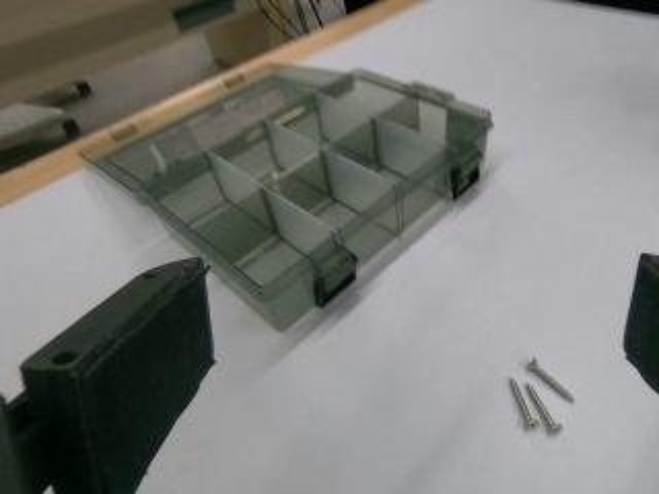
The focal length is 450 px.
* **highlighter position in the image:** not in this picture
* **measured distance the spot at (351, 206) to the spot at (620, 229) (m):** 0.169
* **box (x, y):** (305, 194)
